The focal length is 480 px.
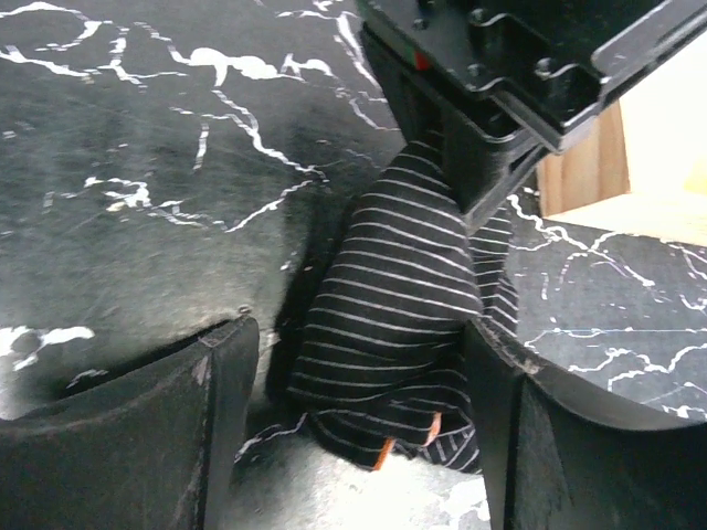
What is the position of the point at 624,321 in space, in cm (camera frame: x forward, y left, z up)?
(25.1, -14.8, -3.1)

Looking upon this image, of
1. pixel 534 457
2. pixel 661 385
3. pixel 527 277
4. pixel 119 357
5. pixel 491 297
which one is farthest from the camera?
pixel 661 385

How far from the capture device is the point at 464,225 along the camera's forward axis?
0.153 meters

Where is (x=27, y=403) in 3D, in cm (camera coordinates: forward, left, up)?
(12.9, 8.5, -3.6)

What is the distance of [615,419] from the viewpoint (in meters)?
0.064

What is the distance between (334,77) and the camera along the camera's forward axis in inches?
7.53

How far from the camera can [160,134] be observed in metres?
0.157

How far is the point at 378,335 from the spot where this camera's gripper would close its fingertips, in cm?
0.9

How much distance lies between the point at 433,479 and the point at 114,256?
0.447 ft

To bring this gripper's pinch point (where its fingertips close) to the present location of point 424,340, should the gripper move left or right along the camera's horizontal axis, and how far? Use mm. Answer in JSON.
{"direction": "right", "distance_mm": 20}

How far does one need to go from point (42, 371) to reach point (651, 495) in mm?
142

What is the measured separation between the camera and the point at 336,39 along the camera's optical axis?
19.5 centimetres

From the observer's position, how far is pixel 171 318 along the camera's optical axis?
0.149 metres

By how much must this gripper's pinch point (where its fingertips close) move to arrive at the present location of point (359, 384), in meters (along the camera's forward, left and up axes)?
(-0.005, 0.000, -0.017)

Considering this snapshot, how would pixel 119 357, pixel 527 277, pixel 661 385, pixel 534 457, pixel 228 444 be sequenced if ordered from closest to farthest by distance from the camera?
pixel 534 457, pixel 228 444, pixel 119 357, pixel 527 277, pixel 661 385

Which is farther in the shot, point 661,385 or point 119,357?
point 661,385

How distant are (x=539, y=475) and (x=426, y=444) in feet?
0.220

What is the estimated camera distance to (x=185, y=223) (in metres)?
0.156

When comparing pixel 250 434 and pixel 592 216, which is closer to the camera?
pixel 250 434

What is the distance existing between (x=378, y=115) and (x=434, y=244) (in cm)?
7.7

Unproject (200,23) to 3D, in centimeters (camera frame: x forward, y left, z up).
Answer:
(17.0, 5.3, 8.4)

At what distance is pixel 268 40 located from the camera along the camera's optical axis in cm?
18.1

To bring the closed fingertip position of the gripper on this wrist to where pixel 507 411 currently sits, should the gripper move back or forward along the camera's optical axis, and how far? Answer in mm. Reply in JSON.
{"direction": "back", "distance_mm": 54}

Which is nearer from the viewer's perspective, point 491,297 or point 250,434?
point 250,434

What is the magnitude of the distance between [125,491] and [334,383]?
7.8cm

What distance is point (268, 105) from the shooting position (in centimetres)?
17.6

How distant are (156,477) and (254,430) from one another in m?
0.074
